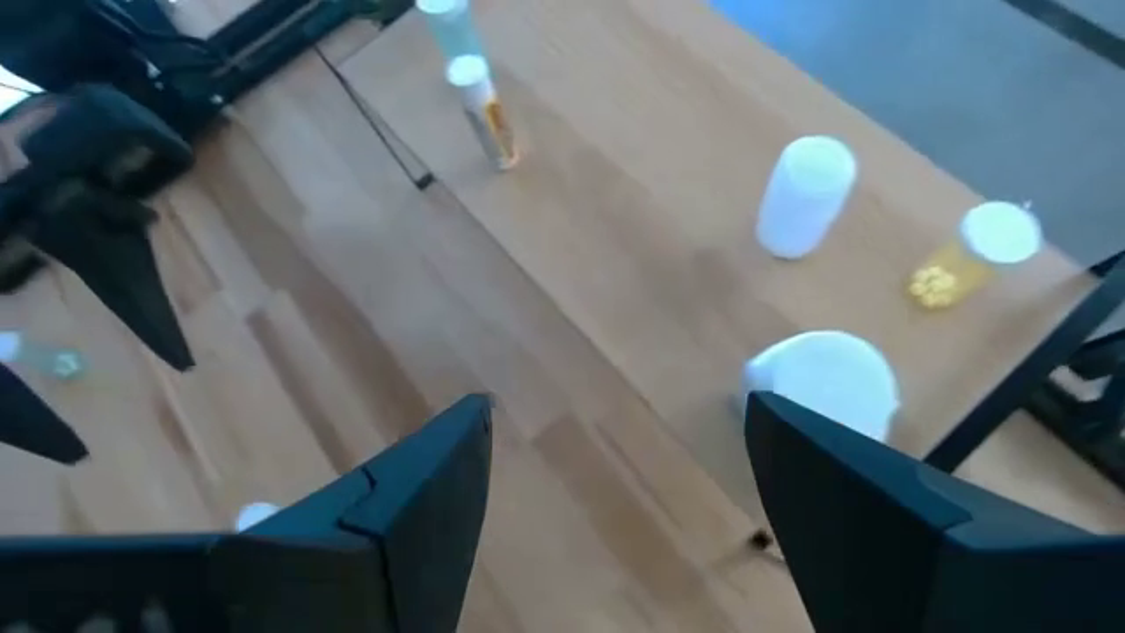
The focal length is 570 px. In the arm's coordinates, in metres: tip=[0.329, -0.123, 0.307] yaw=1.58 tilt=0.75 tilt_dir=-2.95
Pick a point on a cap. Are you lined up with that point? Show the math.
Cap: at (1002, 234)
Going straight down, the gripper lands at: (667, 506)
Error right in the picture ≈ 0.138 m
Error up in the picture ≈ 0.088 m
Picture right, in the arm's axes = (cos(yaw), sin(yaw)) = (cos(1.58), sin(1.58)) = (-0.009, 1.000)
Picture up, in the arm's axes = (-sin(yaw), cos(yaw)) = (-1.000, -0.009)
Move = error right × picture right + error up × picture up = 0.138 × (-0.009, 1.000) + 0.088 × (-1.000, -0.009) = (-0.089, 0.137) m
Target = tip + move = (0.329, -0.123) + (-0.089, 0.137) = (0.240, 0.014) m
Distance to move = √((-0.089)² + 0.137²) = 0.163 m
Lined up (within 0.02 m)? 0.163 ≥ 0.02, so no
